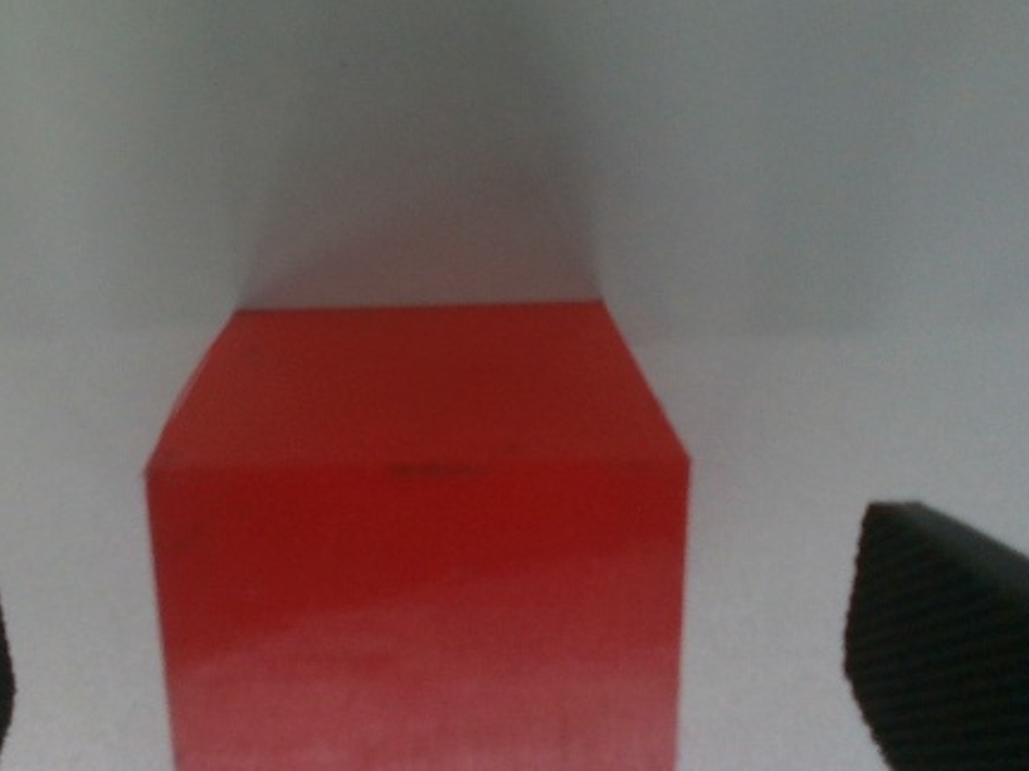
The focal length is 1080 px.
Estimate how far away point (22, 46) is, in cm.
13.8
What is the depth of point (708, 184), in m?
0.14
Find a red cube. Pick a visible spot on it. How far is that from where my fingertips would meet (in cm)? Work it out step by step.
Where the fingertips would meet: pixel (424, 606), depth ≈ 11.9 cm
Red cube: pixel (415, 508), depth ≈ 10.3 cm
Forward = object depth - fingertip depth = 10.3 - 11.9 = -1.6 cm
Right of the fingertips ≈ -0.1 cm
Down from the fingertips ≈ -1.3 cm
Straight-line distance = √(forward² + right² + down²) = √((-1.6)² + (-0.1)² + (-1.3)²) = 2.1 cm
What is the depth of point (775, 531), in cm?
15.5
